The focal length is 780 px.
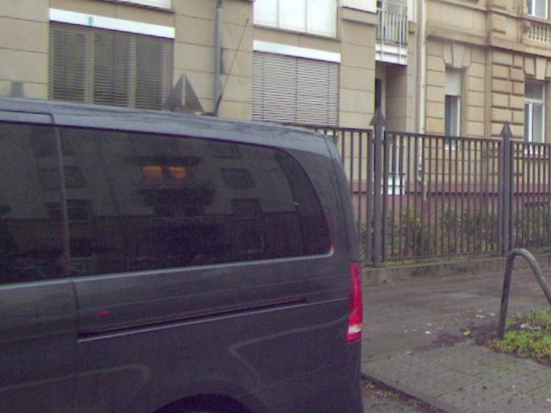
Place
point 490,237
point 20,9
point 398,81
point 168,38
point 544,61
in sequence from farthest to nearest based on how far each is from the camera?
1. point 544,61
2. point 398,81
3. point 168,38
4. point 20,9
5. point 490,237

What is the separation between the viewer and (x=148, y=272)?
315 centimetres

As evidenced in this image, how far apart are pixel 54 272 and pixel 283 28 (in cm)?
1372

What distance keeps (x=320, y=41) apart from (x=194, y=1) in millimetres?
2868

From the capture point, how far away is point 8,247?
9.63ft

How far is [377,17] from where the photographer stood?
17.3 m

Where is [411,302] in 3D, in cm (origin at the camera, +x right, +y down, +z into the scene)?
(150, 103, 854)

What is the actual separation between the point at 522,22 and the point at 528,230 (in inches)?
374

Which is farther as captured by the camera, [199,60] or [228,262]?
[199,60]

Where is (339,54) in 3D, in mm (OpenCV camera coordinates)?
(1405, -3169, 16927)

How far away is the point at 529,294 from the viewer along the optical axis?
9005mm

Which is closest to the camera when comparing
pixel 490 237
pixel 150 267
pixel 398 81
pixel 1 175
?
pixel 1 175

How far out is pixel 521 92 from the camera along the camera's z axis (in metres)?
19.8

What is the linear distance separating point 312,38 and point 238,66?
6.03 ft

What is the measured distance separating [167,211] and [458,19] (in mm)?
16956

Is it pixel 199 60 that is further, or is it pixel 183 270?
pixel 199 60

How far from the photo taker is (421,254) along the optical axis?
419 inches

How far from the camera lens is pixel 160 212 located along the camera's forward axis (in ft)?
10.5

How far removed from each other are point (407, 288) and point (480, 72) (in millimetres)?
11031

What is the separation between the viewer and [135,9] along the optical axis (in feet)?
48.0

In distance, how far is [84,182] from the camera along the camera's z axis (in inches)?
124

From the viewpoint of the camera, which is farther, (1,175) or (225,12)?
(225,12)

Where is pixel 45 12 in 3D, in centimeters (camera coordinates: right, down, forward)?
(-365, -309, 1385)
